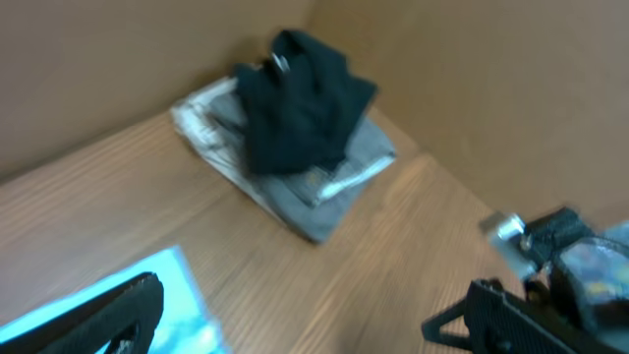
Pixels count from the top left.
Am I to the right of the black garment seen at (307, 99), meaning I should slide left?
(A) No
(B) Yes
(B) Yes

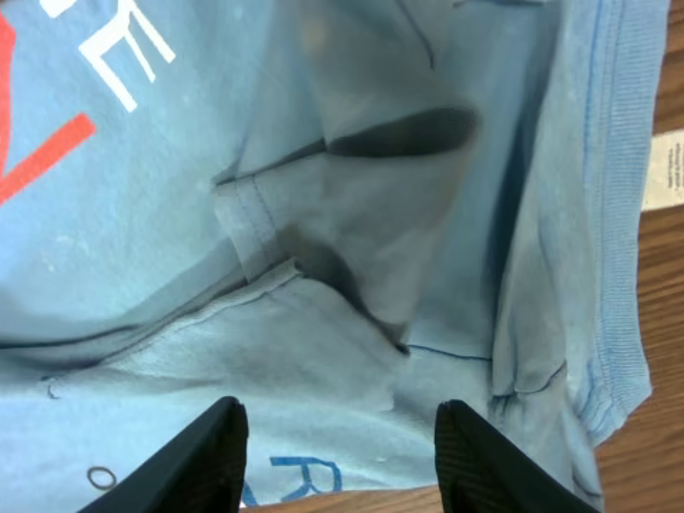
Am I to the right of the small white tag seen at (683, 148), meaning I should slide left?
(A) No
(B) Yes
(A) No

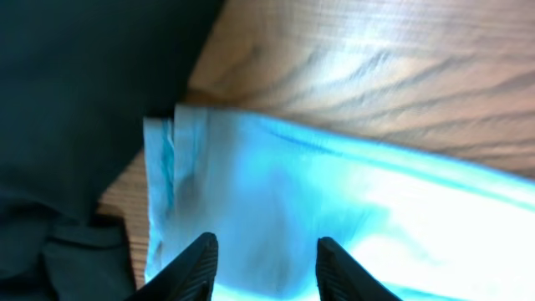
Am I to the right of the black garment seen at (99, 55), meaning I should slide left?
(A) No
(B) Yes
(B) Yes

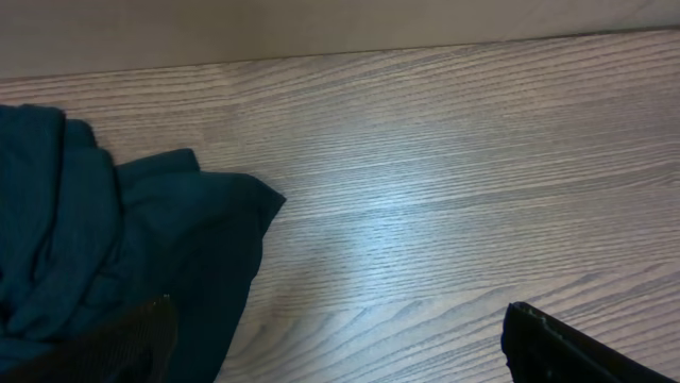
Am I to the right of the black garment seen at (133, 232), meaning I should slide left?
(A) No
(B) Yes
(B) Yes

